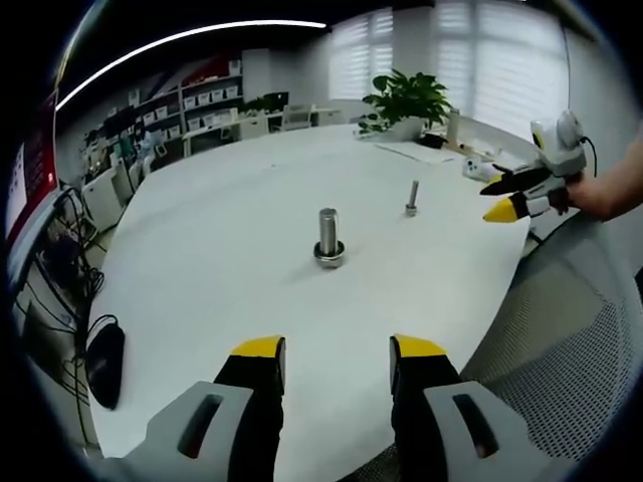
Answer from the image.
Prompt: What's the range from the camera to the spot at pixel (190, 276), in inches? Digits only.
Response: 9.2

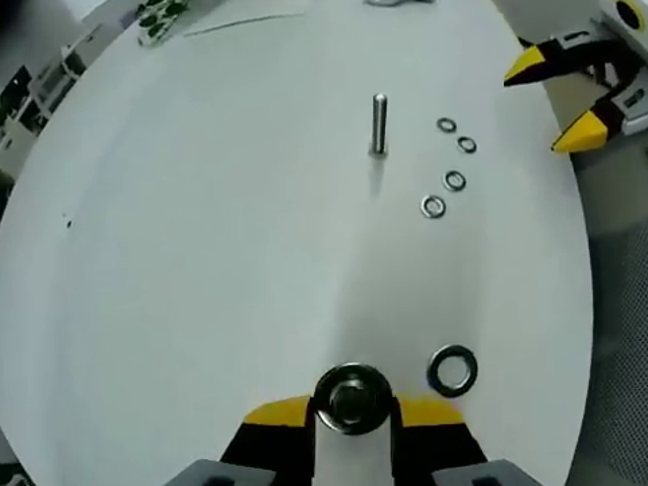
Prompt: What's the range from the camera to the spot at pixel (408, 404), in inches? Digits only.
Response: 3.3

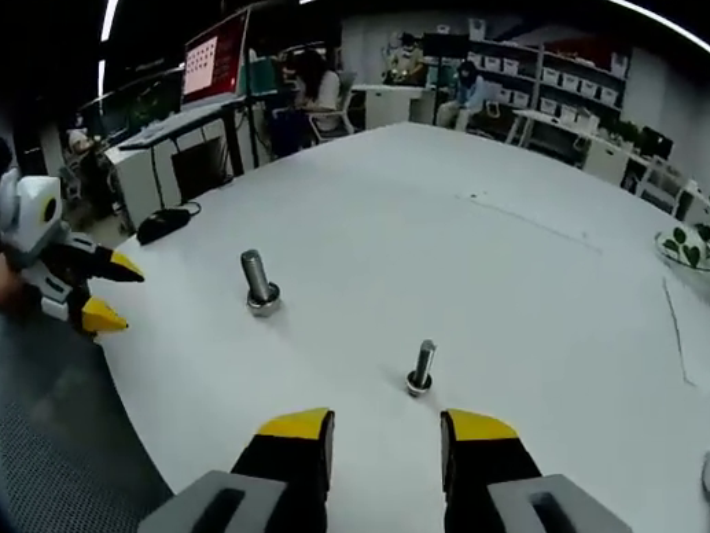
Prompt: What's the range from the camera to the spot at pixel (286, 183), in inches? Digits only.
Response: 22.5

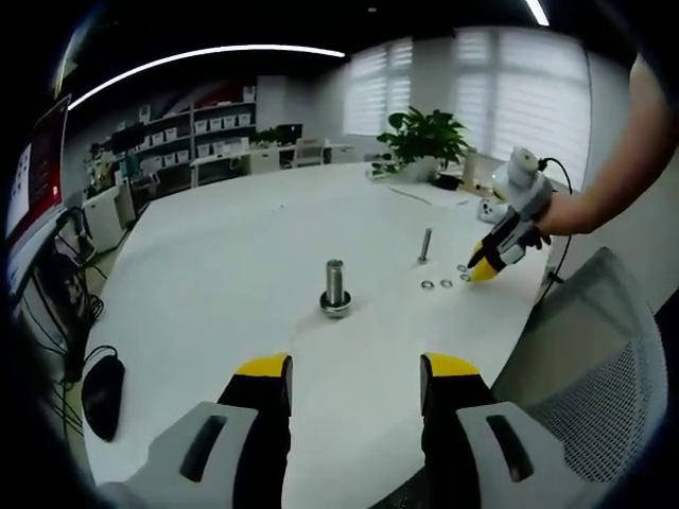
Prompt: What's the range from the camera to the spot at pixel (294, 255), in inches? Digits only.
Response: 14.6

